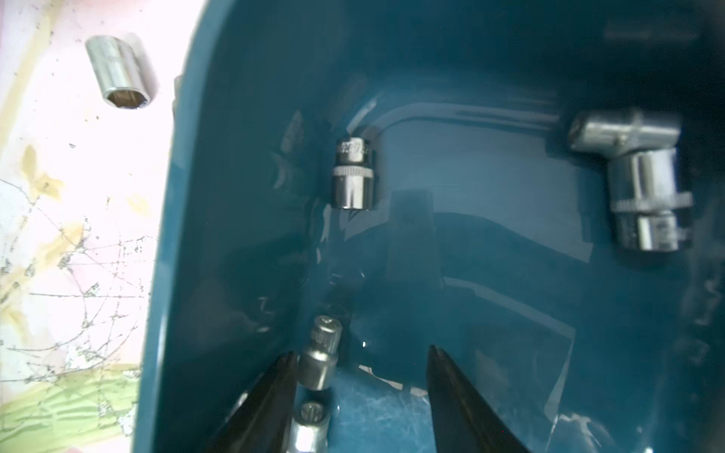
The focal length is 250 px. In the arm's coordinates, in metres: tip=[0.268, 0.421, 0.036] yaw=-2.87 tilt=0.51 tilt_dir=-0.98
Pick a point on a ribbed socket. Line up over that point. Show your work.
Ribbed socket: at (353, 174)
Spot straight below the gripper: (367, 345)
Offset right in the image ≈ -0.003 m
Offset up in the image ≈ 0.067 m
Image right, in the arm's axes = (cos(yaw), sin(yaw)) = (cos(-2.87), sin(-2.87)) = (-0.963, -0.268)
Image up, in the arm's axes = (-sin(yaw), cos(yaw)) = (0.268, -0.963)
Move = offset right × image right + offset up × image up = -0.003 × (-0.963, -0.268) + 0.067 × (0.268, -0.963) = (0.021, -0.064) m
New position = tip + move = (0.268, 0.421) + (0.021, -0.064) = (0.289, 0.357) m
Length of the move = √(0.021² + (-0.064)²) = 0.067 m
Lined up before the move (within 0.02 m)? 0.067 ≥ 0.02, so no
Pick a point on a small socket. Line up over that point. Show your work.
Small socket: at (321, 359)
Spot straight below the gripper: (367, 345)
Offset right in the image ≈ -0.017 m
Offset up in the image ≈ -0.002 m
Image right, in the arm's axes = (cos(yaw), sin(yaw)) = (cos(-2.87), sin(-2.87)) = (-0.963, -0.268)
Image up, in the arm's axes = (-sin(yaw), cos(yaw)) = (0.268, -0.963)
Move = offset right × image right + offset up × image up = -0.017 × (-0.963, -0.268) + (-0.002) × (0.268, -0.963) = (0.016, 0.006) m
New position = tip + move = (0.268, 0.421) + (0.016, 0.006) = (0.284, 0.427) m
Length of the move = √(0.016² + 0.006²) = 0.017 m
Lined up before the move (within 0.02 m)? 0.017 < 0.02, so yes
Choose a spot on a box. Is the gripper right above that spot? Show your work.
Box: at (235, 196)
Spot straight below the gripper: (367, 345)
Offset right in the image ≈ -0.029 m
Offset up in the image ≈ 0.056 m
Image right, in the arm's axes = (cos(yaw), sin(yaw)) = (cos(-2.87), sin(-2.87)) = (-0.963, -0.268)
Image up, in the arm's axes = (-sin(yaw), cos(yaw)) = (0.268, -0.963)
Move = offset right × image right + offset up × image up = -0.029 × (-0.963, -0.268) + 0.056 × (0.268, -0.963) = (0.043, -0.046) m
New position = tip + move = (0.268, 0.421) + (0.043, -0.046) = (0.311, 0.375) m
Length of the move = √(0.043² + (-0.046)²) = 0.063 m
Lined up (within 0.02 m)? 0.063 ≥ 0.02, so no
